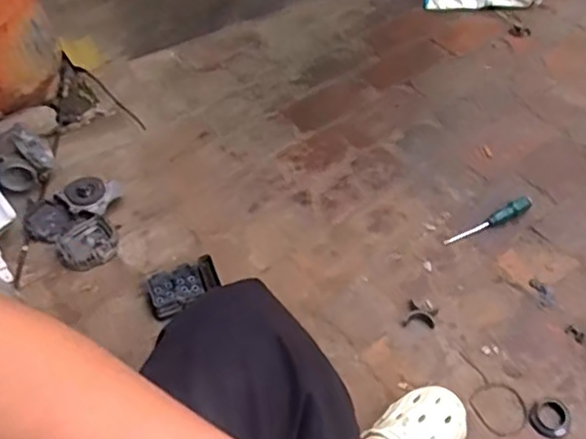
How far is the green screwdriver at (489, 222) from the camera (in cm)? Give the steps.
Edge pixels: (446, 245), (531, 199)
Real size parallel to the image plane ≈ 18.3 cm
Size in the image = √((531 − 446)² + (245 − 199)²) = 97 px
Focal length ≈ 640 px
Distance = focal length × real size ÷ size in the image = 640 × 18.3 ÷ 97 = 120.7 cm
